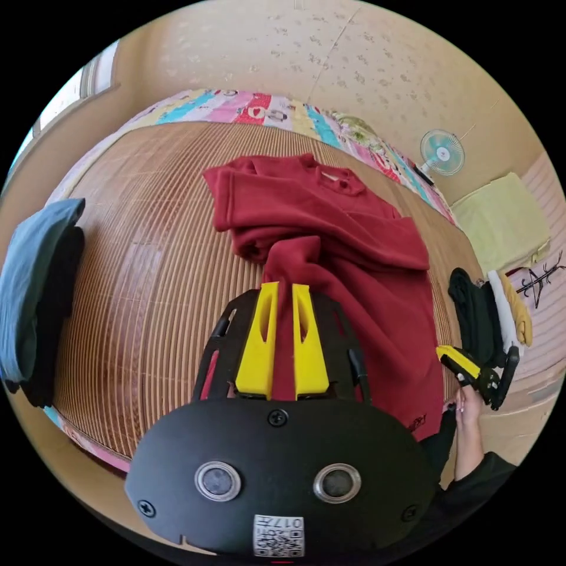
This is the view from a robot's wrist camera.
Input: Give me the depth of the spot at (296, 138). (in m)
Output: The spot at (296, 138) sits about 0.420 m away.
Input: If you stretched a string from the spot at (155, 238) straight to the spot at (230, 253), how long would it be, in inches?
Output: Around 5.0 in.
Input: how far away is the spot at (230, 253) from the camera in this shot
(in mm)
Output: 224 mm.
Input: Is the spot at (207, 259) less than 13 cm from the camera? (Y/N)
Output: N.
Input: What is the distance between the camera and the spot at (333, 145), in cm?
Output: Somewhere near 49.1 cm.
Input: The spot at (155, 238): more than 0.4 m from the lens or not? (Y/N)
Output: N.
